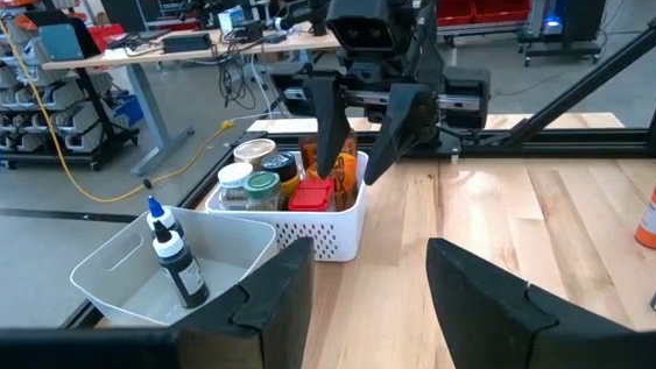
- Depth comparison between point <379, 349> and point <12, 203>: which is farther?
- Point <12, 203> sits farther back.
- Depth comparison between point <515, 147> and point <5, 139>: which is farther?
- Point <5, 139> sits farther back.
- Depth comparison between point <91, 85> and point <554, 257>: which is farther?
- Point <91, 85> sits farther back.
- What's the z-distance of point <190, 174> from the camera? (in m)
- I'd estimate 2.59 m.
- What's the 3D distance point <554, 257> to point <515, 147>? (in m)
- I get 0.25 m.
